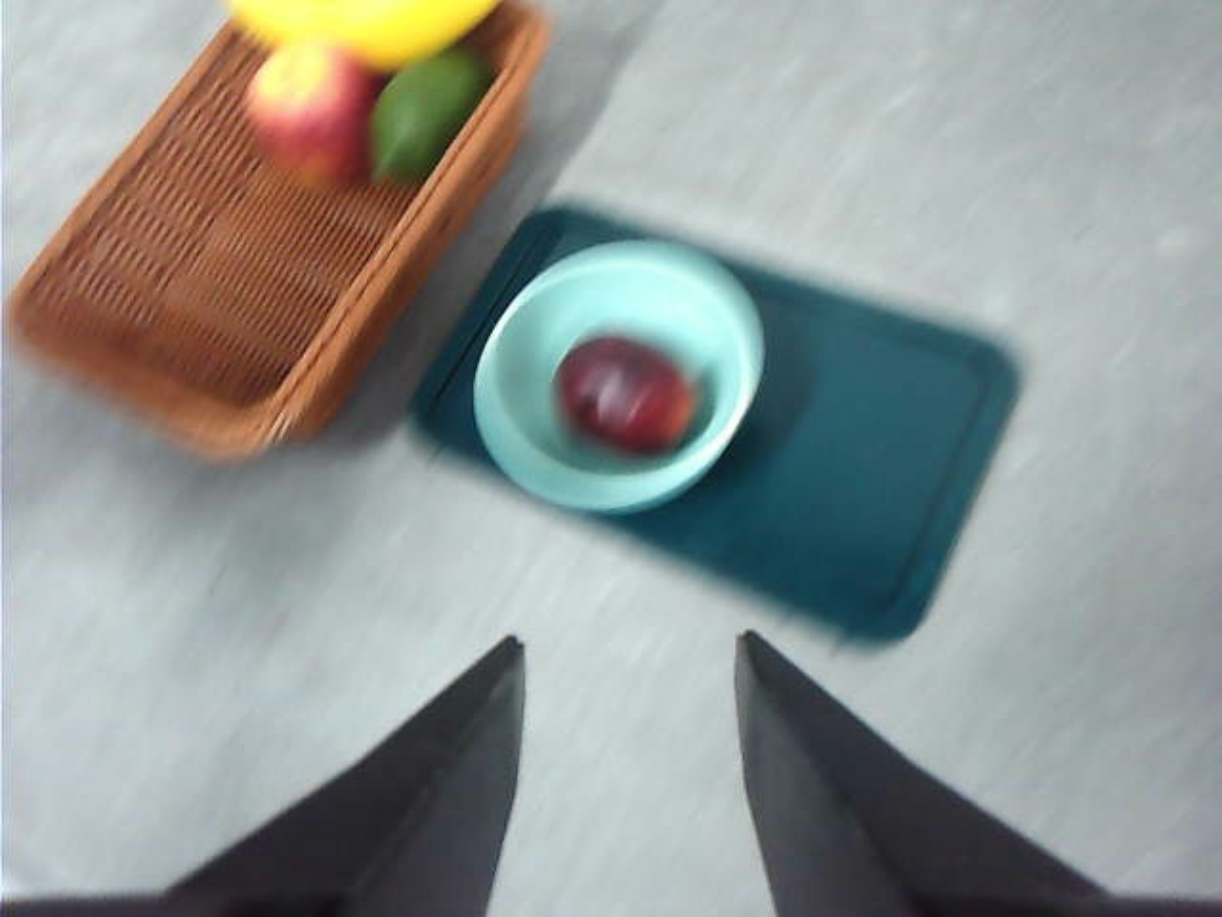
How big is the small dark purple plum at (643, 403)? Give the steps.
True size ≈ 6.3 cm
Edges: (560, 369), (690, 423)
Apparent size = √((690 - 560)² + (423 - 369)²) = 141 px
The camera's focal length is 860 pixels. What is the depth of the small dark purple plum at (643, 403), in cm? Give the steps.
Depth = focal length × true size / apparent size = 860 × 6.3 / 141 = 38.4 cm
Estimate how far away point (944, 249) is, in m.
0.428
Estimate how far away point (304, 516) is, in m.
0.434
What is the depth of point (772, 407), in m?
0.410
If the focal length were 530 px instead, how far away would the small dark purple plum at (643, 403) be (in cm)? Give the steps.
Depth = focal length × true size / apparent size = 530 × 6.3 / 141 = 23.7 cm
